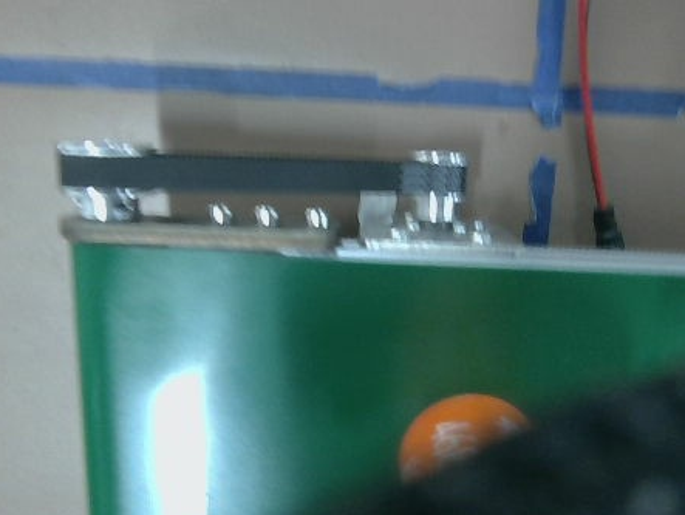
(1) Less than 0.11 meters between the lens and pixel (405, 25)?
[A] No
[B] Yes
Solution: A
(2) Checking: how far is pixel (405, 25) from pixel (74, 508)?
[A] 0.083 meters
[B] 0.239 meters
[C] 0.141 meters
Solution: B
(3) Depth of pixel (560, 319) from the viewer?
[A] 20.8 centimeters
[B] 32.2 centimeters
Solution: A
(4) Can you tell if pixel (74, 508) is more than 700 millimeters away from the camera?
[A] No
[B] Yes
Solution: A
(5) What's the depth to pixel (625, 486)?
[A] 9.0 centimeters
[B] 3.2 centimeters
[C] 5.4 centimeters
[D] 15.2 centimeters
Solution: D
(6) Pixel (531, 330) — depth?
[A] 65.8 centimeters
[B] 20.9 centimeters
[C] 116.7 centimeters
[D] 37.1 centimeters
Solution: B
